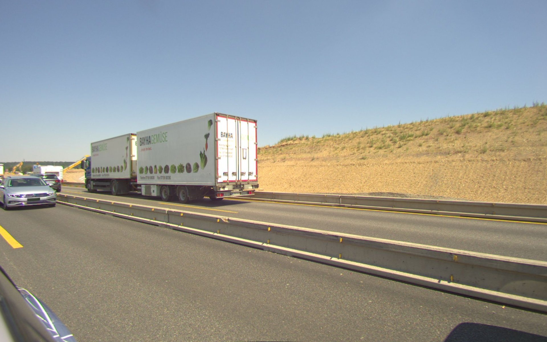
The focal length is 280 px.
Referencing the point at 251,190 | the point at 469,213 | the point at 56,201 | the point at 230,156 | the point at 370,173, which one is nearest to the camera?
the point at 469,213

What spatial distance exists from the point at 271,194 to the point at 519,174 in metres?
27.1

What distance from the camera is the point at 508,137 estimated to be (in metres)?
36.2

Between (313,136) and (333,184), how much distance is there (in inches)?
1326

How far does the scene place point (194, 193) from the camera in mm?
13429

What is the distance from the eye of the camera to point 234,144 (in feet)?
39.5

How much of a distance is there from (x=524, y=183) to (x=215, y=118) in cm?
2939

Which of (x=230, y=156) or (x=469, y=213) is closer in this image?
(x=469, y=213)

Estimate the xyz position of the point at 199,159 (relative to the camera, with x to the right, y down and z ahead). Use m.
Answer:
(-3.18, -0.48, 13.03)

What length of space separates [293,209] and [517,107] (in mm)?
46804

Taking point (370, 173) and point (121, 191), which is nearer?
point (121, 191)

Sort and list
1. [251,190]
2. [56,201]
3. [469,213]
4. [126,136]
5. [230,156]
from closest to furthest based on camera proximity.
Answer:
[469,213], [230,156], [251,190], [56,201], [126,136]

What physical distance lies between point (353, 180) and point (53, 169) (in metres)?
38.4

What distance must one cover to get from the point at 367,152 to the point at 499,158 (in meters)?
19.0

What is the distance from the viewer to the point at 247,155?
1260 cm

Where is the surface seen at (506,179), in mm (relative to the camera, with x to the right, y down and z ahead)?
(22783, 926, 27284)

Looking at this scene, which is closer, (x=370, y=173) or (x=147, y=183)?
(x=147, y=183)

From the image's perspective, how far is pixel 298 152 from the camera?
193 feet

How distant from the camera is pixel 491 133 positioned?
126ft

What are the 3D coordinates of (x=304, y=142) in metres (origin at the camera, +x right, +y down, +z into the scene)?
(8.72, -6.68, 69.88)

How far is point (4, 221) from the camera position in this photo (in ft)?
31.3

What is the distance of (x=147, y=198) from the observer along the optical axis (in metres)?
18.0

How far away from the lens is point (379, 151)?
4611 cm
